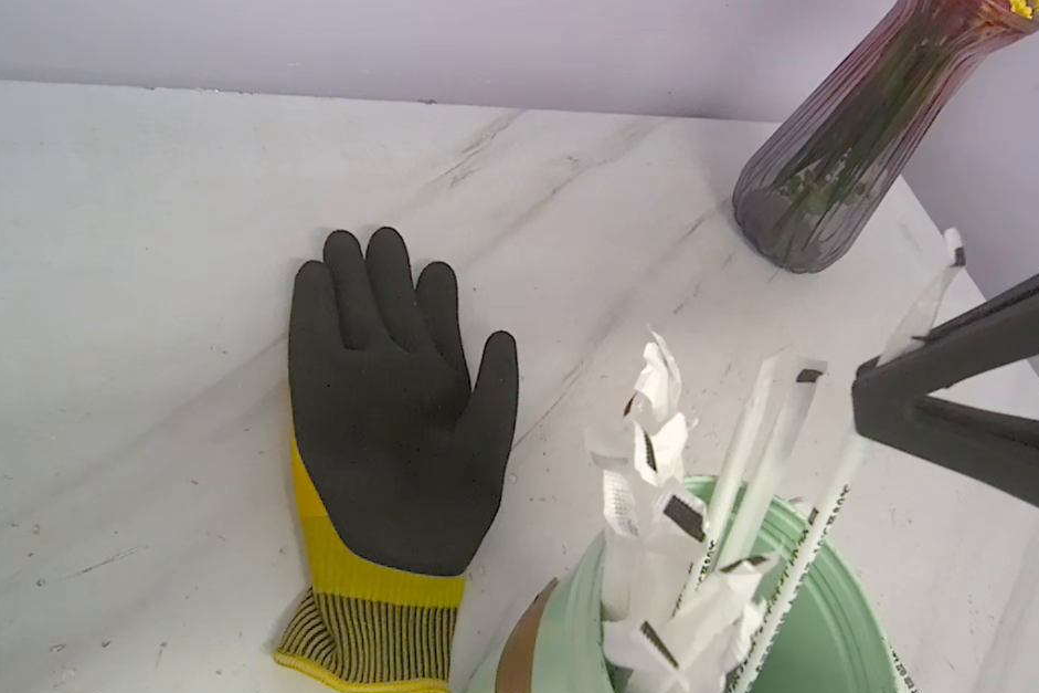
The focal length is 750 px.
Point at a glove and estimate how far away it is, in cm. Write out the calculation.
Location: (401, 433)
Edges: (292, 459), (505, 469)
Size in pixels = √((505 - 292)² + (469 - 459)²) = 213 px
Physical size ≈ 9.9 cm
Distance from the camera = focal length · physical size / size in pixels = 750 · 9.9 / 213 = 34.9 cm
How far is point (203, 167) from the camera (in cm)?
42.0
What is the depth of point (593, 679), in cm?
20.4
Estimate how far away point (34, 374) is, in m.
0.331
